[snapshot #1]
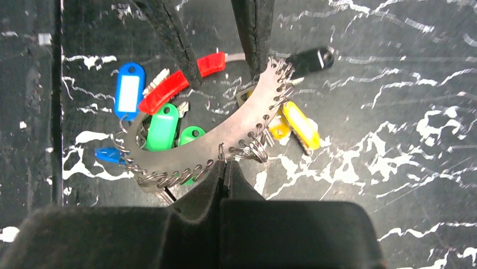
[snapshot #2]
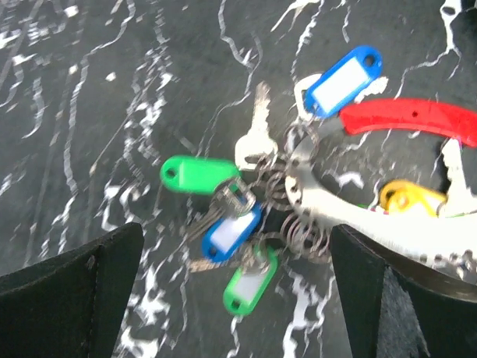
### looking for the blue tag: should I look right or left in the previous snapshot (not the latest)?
left

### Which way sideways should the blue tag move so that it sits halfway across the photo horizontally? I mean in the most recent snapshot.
left

